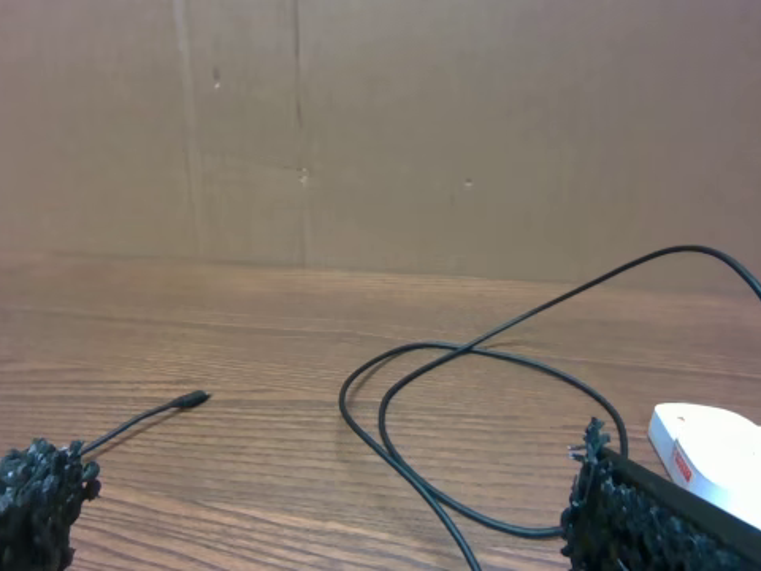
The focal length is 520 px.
By how much should the gripper move forward to bring its tips level with the socket near <739, 452>? A rough figure will do.

~6 inches

How much left-right adjustment before the fingers are lined up with the socket near <739, 452>? A rough figure will do.

right 9 inches

